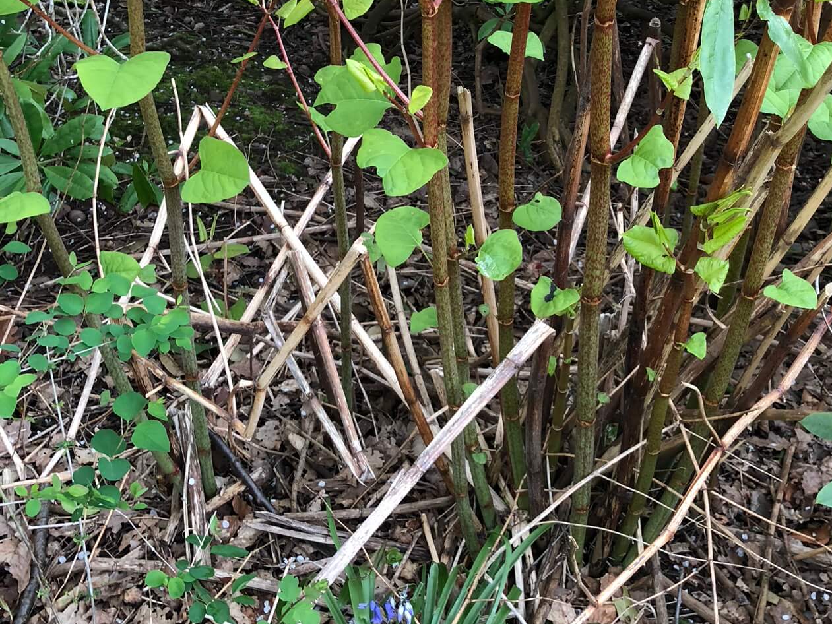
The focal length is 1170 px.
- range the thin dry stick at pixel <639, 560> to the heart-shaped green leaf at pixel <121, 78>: 559 mm
